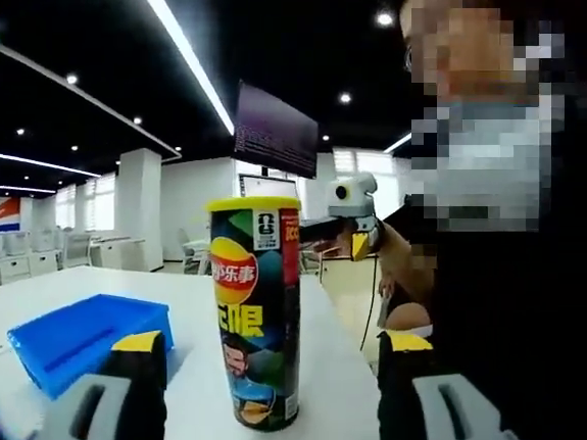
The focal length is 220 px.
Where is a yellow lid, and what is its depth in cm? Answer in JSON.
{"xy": [249, 202], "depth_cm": 12.6}
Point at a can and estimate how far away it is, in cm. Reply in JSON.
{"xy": [254, 229], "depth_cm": 12.7}
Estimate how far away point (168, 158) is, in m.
4.742
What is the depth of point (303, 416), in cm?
15.9
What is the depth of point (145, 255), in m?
3.759
